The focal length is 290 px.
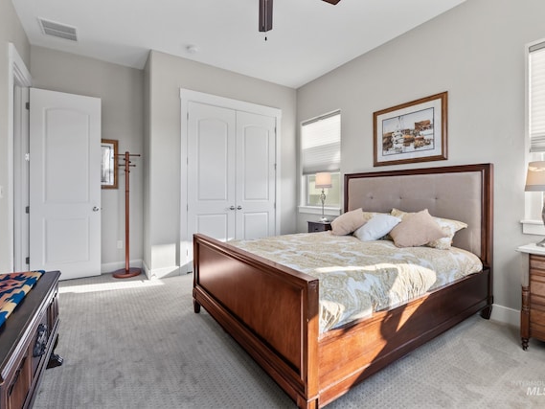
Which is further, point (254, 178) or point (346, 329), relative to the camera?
point (254, 178)

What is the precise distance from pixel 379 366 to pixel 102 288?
123 inches

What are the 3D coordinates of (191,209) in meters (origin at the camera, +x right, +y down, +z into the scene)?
(-1.15, 0.07, 3.98)

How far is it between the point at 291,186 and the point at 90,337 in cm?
363

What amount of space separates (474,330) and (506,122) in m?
1.83

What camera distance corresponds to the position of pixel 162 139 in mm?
3772

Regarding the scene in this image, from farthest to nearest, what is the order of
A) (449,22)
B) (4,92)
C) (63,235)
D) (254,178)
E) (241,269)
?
(254,178)
(63,235)
(449,22)
(4,92)
(241,269)

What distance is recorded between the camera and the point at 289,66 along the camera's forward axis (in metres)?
4.22

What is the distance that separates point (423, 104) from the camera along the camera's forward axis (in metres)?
3.22

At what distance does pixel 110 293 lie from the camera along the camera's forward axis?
320cm

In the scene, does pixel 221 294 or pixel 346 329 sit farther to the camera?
pixel 221 294

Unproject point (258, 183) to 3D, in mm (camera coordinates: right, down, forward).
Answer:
(-241, -342, 4642)

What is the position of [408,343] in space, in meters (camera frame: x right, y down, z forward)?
(0.88, 0.90, 1.90)

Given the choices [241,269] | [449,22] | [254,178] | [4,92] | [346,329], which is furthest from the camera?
[254,178]

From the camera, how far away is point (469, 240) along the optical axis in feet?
9.09

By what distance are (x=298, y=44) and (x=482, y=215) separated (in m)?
2.80

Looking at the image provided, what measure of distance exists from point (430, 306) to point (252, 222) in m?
2.93

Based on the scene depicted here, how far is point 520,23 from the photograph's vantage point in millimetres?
2534

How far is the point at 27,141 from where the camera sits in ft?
11.0

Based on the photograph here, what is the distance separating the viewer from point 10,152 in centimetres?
255

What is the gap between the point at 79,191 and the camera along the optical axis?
3.65 metres

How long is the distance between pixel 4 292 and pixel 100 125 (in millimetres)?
3154
